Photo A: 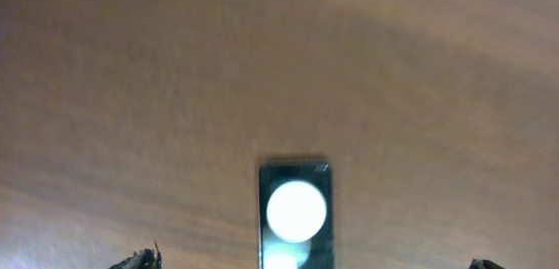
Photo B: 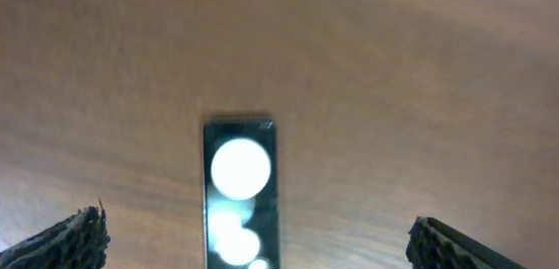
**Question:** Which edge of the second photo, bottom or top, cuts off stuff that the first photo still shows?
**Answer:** top

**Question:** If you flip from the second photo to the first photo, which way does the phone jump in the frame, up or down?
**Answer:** down

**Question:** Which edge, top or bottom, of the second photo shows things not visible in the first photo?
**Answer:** bottom

